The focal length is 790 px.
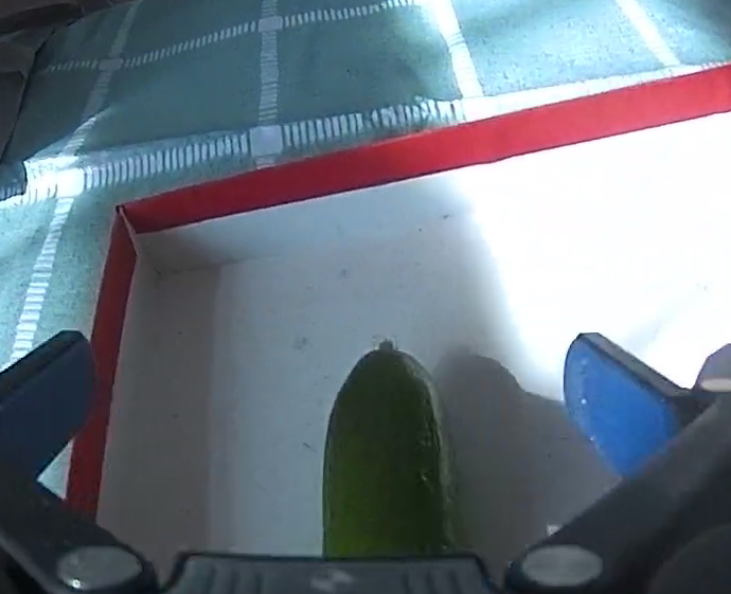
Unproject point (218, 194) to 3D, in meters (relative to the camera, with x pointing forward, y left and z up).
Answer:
(0.267, 0.050, 0.035)

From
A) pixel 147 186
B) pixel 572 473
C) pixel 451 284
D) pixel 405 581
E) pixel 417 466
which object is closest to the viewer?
pixel 405 581

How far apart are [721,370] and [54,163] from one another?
0.920ft

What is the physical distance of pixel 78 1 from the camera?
18.22 inches

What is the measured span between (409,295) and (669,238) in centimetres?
8.7

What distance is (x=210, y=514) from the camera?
21.4 cm

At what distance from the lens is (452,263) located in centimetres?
25.5

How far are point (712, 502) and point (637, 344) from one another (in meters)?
0.153

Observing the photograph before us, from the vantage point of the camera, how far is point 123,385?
23.5cm

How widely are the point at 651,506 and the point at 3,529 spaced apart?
0.206 ft

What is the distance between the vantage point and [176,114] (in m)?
0.352

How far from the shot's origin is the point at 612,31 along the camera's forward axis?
34.0 cm

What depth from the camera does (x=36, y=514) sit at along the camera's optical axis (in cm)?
7.3

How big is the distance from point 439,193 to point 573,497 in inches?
4.59

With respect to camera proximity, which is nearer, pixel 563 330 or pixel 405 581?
pixel 405 581

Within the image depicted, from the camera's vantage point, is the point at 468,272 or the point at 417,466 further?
the point at 468,272

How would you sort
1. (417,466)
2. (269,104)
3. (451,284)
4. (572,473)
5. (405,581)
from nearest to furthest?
1. (405,581)
2. (417,466)
3. (572,473)
4. (451,284)
5. (269,104)

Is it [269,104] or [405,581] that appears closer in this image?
[405,581]

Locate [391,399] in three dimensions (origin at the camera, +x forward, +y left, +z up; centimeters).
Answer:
(15.5, -0.5, -2.0)

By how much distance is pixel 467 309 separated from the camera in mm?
243

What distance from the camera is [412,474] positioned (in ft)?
0.469

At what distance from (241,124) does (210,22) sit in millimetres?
99

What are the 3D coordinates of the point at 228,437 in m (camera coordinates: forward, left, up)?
(0.231, 0.040, -0.043)
